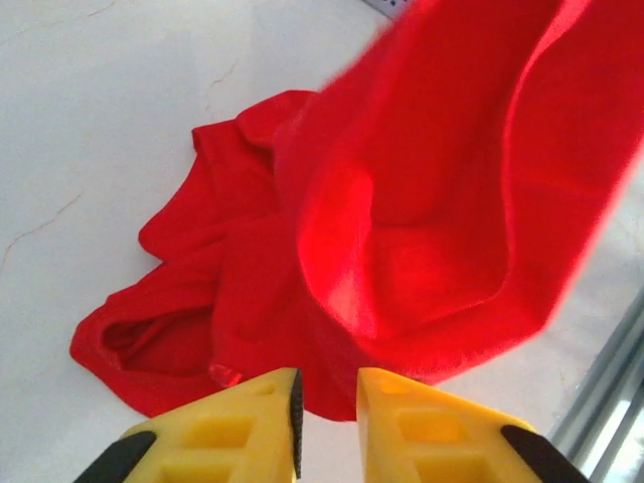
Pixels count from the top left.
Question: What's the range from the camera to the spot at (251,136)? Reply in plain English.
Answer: The spot at (251,136) sits 37 cm from the camera.

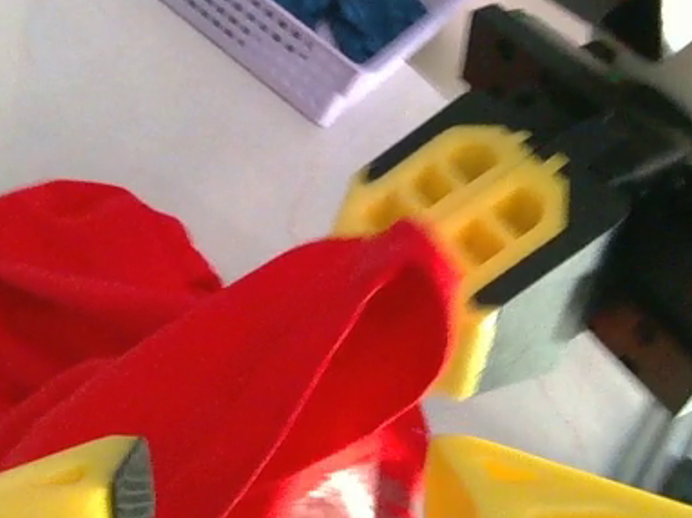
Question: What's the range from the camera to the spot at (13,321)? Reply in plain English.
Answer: The spot at (13,321) sits 39 cm from the camera.

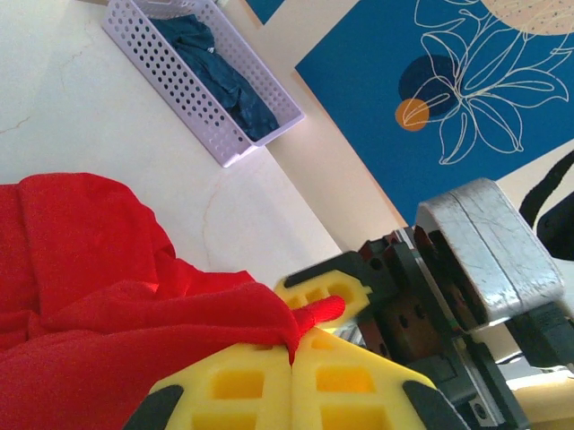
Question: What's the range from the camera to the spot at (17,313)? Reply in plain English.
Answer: The spot at (17,313) sits 28 cm from the camera.

